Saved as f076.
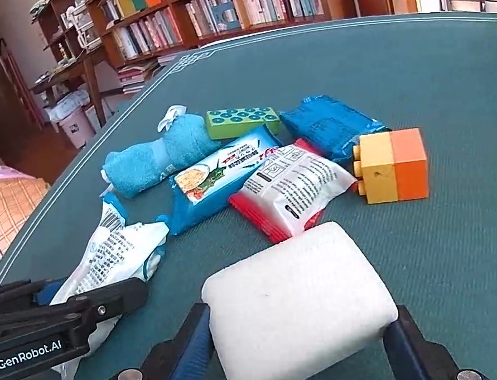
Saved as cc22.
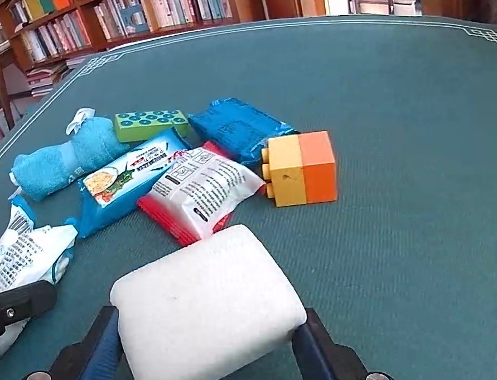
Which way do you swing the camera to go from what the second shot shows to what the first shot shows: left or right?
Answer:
Left
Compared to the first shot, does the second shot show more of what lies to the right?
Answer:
Yes
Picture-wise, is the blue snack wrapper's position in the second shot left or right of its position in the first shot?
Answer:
Left
